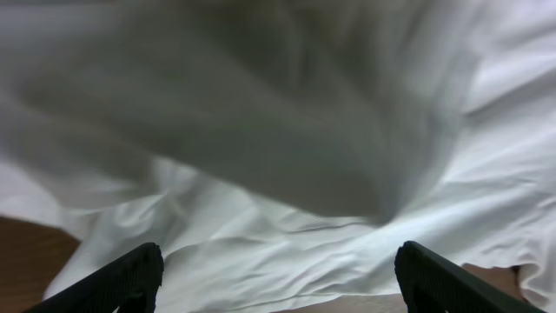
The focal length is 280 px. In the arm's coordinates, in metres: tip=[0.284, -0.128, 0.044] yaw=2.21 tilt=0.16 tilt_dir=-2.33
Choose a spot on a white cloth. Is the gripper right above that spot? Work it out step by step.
White cloth: at (261, 256)
Spot straight below the gripper: (280, 194)
Error right in the image ≈ -0.010 m
Error up in the image ≈ -0.040 m
Image right, in the arm's axes = (cos(yaw), sin(yaw)) = (cos(2.21), sin(2.21)) = (-0.597, 0.803)
Image up, in the arm's axes = (-sin(yaw), cos(yaw)) = (-0.803, -0.597)
Move = error right × image right + error up × image up = -0.010 × (-0.597, 0.803) + (-0.040) × (-0.803, -0.597) = (0.038, 0.016) m
Target = tip + move = (0.284, -0.128) + (0.038, 0.016) = (0.322, -0.112) m
Length of the move = √(0.038² + 0.016²) = 0.041 m
Lined up (within 0.02 m)? 0.041 ≥ 0.02, so no
